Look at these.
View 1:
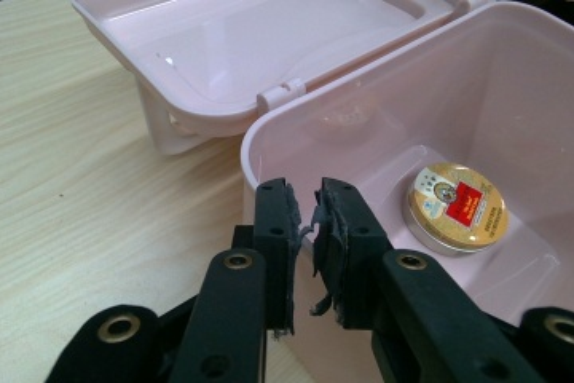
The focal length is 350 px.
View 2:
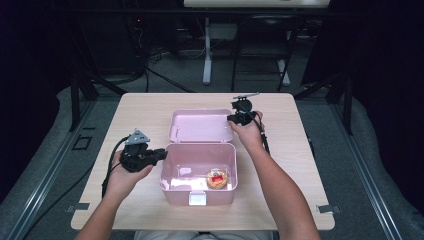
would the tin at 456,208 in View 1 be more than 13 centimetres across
No.
